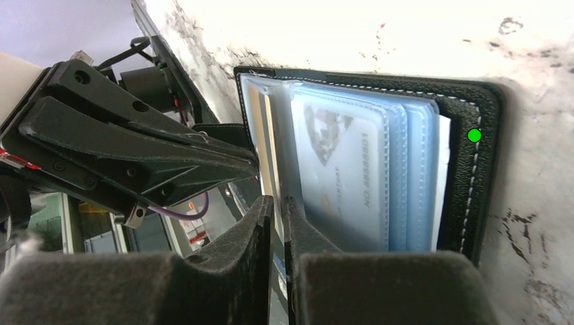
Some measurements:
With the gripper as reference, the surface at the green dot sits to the right.
